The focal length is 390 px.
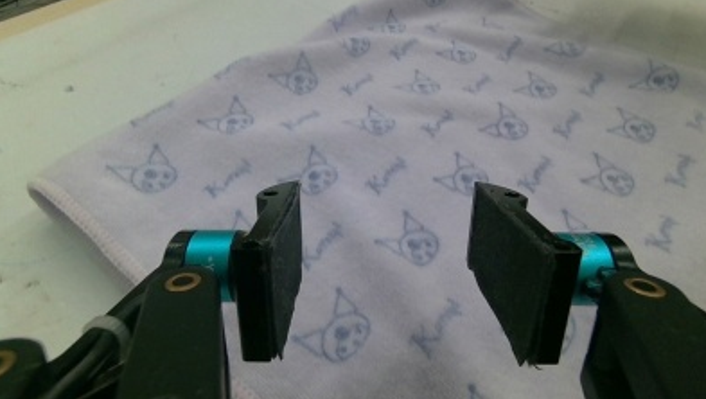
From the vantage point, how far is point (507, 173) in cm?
21.8

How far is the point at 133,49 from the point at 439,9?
242 millimetres

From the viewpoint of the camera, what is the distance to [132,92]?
24.8 centimetres

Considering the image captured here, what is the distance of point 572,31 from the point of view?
32.3 centimetres

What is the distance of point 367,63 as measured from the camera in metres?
0.28

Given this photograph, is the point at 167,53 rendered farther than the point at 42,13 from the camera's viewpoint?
No

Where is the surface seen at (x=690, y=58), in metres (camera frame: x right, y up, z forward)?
(0.262, 0.110, 0.302)

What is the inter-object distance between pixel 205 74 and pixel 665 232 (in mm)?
285

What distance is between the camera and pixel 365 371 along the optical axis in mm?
150

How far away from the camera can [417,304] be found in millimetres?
168

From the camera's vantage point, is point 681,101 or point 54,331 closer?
point 54,331

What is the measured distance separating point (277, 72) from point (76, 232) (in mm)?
148

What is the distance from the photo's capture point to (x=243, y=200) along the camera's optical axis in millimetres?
198

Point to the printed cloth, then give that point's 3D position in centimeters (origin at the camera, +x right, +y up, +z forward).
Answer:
(435,132), at (5.0, 4.1, 23.7)

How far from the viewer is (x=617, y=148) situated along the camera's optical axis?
23.5 centimetres

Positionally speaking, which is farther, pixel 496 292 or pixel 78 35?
pixel 78 35

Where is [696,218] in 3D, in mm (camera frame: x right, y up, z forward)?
(180, -10, 205)

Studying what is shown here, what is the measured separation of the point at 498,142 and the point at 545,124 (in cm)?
3.9
